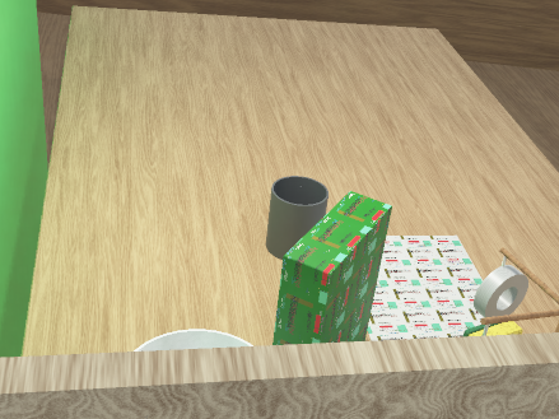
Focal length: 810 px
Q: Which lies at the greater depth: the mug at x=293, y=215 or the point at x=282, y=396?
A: The mug at x=293, y=215
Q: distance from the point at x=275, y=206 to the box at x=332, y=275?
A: 353 millimeters
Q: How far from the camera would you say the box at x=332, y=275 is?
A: 838 millimeters
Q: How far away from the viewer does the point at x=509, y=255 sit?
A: 864 millimeters
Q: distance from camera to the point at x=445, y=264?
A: 1241 millimeters
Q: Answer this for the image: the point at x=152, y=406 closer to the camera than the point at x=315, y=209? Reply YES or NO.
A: YES
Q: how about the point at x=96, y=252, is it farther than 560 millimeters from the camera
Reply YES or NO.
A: YES
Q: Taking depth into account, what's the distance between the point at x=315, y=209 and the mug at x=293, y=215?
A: 32 millimeters
